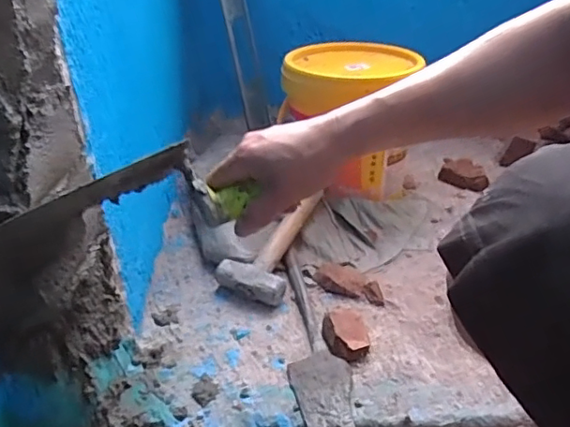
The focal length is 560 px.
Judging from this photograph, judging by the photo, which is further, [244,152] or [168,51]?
[168,51]

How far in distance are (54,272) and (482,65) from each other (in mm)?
421

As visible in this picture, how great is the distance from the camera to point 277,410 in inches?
25.46

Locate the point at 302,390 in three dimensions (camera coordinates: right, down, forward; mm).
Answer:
(21, 209, 662)

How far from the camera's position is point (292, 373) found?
2.244 feet

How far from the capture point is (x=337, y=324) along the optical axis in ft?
2.39

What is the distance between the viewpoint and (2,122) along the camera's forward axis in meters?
0.41

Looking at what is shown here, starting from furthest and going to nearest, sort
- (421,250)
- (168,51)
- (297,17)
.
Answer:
1. (297,17)
2. (168,51)
3. (421,250)

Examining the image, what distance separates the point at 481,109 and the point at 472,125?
0.60 inches

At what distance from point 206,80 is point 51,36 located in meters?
0.73

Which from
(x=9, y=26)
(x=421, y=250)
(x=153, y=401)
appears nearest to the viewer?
(x=9, y=26)

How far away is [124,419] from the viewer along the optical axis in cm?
61.0

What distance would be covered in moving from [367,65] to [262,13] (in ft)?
1.11

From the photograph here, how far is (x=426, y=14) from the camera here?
1.27 metres

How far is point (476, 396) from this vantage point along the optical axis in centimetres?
66.0

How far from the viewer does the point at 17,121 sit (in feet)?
1.40

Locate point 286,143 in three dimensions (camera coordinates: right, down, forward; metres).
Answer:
(0.001, -0.061, 0.485)

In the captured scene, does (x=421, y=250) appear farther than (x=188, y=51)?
No

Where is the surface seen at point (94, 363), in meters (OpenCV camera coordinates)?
(-0.204, 0.161, 0.597)

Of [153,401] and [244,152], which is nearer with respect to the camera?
[244,152]

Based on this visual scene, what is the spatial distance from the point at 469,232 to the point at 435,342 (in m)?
0.52

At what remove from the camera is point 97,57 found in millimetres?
621

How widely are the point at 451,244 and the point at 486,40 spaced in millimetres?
291
